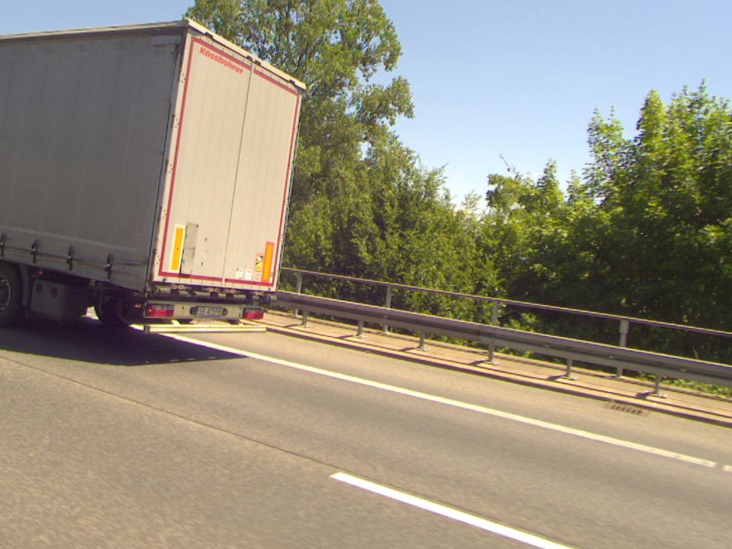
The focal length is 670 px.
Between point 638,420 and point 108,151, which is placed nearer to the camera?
point 108,151

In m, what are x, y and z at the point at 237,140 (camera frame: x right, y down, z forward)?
(-1.45, -1.45, 7.40)

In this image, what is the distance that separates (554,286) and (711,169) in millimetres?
3952

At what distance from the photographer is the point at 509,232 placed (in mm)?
17799

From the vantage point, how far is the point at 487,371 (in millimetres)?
11546

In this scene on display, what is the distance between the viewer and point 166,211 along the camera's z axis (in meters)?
7.58

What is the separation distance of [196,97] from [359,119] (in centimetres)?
4320

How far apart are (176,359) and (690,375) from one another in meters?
7.50

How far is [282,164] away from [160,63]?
1.84 m

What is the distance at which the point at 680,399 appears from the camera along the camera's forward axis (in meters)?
10.9

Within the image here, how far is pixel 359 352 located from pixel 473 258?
5.03m

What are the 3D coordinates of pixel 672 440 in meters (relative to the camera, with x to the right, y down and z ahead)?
(3.58, 1.87, 8.28)

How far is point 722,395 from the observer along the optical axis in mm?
11489

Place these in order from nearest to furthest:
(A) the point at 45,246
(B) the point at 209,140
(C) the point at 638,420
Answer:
1. (B) the point at 209,140
2. (A) the point at 45,246
3. (C) the point at 638,420

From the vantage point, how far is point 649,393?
11091 millimetres

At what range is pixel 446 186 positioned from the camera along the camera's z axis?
56.9ft

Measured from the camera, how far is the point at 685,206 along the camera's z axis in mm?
14198

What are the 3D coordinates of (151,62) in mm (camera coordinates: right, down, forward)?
(-2596, -2462, 7871)

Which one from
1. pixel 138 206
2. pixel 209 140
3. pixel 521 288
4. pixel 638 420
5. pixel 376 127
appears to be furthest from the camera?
pixel 376 127

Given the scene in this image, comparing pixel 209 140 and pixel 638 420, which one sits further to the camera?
pixel 638 420

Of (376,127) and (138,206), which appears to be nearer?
(138,206)

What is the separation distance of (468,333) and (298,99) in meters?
5.55

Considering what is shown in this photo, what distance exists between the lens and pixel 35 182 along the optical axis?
8.73 metres
